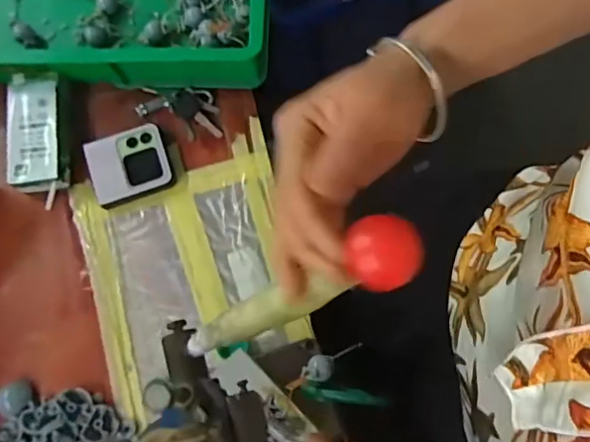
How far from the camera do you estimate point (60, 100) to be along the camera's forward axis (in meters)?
0.675

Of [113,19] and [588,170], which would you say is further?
[113,19]

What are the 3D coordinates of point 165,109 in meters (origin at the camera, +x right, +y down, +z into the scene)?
(-0.154, -0.133, 0.674)

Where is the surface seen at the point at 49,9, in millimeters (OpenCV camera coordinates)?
(-320, -276, 745)

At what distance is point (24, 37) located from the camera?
722mm

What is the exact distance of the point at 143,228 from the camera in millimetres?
652

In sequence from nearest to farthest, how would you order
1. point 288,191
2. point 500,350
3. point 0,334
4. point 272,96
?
point 288,191
point 500,350
point 0,334
point 272,96

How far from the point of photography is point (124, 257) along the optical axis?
2.115 feet

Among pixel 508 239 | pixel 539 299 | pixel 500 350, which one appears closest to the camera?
pixel 539 299

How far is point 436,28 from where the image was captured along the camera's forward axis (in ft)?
1.027

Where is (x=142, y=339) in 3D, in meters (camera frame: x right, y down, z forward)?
(-0.166, 0.129, 0.616)

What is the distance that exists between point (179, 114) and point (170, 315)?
9.34 inches

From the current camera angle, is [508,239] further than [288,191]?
Yes

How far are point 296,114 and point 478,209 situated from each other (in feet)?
2.116

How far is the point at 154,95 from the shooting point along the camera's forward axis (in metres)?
0.686

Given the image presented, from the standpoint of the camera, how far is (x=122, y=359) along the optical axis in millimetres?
614

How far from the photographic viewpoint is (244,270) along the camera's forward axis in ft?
2.046

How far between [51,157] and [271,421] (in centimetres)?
38.6

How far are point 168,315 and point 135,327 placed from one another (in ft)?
0.126

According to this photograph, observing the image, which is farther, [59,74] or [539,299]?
[59,74]

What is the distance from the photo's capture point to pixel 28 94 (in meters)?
0.669

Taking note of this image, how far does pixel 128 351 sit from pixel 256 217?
201mm

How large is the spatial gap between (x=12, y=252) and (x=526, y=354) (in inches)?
22.95
